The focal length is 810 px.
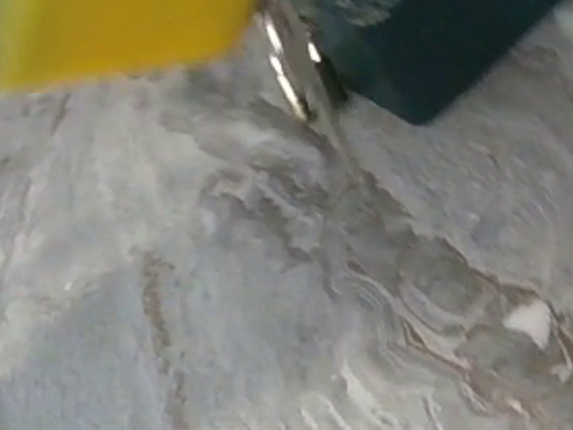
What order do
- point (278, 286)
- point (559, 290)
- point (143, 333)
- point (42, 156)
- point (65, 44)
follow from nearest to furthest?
point (65, 44)
point (559, 290)
point (278, 286)
point (143, 333)
point (42, 156)

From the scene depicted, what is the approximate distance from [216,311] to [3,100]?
1.123 ft

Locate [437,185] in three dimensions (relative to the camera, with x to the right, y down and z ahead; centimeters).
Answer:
(7.5, -1.5, 39.2)

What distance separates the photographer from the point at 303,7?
1.369 ft

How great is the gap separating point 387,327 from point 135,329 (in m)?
0.145

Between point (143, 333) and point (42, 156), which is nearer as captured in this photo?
point (143, 333)

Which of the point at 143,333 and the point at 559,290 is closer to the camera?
the point at 559,290

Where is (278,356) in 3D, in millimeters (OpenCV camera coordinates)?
(-3, 65, 375)

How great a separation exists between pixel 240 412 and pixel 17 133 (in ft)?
1.133

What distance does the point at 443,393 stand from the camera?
0.321 m

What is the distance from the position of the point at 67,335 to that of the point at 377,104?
21.0cm

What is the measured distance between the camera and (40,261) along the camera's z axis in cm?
51.2

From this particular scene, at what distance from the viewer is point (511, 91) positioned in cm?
40.6

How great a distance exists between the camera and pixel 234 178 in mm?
470

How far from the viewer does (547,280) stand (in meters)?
0.328

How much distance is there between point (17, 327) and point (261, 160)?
0.167 metres

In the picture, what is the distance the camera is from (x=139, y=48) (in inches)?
5.07

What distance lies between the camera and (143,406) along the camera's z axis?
0.398 meters

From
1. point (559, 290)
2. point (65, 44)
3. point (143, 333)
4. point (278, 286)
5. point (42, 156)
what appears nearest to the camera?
point (65, 44)

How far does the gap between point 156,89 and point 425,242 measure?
268 mm

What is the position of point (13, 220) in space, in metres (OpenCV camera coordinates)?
(-0.173, 0.004, 0.555)

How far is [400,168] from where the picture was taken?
411mm
